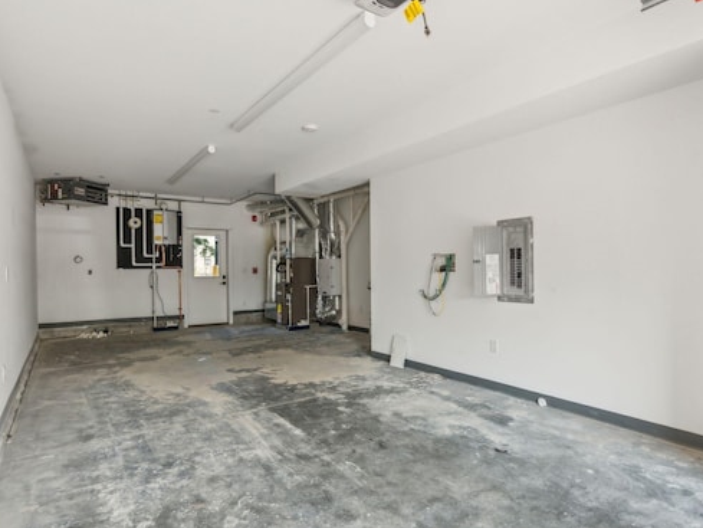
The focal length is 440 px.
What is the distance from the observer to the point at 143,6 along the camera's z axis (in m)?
2.64

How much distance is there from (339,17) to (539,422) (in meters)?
3.27

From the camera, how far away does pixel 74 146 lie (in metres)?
5.56

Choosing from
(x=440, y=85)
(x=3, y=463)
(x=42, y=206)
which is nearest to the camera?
(x=3, y=463)

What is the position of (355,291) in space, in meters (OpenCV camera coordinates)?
(0.09, 0.51, 8.07)

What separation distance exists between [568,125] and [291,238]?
6139 millimetres

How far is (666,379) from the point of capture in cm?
303

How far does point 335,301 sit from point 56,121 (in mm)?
4956

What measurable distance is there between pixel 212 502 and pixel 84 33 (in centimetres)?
302

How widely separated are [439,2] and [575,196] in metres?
1.95

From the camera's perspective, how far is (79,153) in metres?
5.90

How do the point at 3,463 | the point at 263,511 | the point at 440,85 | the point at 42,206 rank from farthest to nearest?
the point at 42,206 → the point at 440,85 → the point at 3,463 → the point at 263,511

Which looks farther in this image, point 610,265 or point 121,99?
point 121,99

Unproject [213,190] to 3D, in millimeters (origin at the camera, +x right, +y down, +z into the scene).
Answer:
(-2619, -1394, 8453)

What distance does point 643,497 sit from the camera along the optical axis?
2.30 m

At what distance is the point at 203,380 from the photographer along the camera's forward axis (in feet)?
16.0

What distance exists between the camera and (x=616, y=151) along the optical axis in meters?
3.32

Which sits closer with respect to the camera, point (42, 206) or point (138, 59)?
point (138, 59)

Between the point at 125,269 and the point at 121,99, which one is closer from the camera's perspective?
the point at 121,99

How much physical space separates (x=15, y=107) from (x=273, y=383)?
11.9ft

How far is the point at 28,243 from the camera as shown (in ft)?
20.3

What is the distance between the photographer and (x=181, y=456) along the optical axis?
2912 mm

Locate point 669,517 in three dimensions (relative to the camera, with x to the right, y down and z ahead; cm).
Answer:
(158, 126, 211)
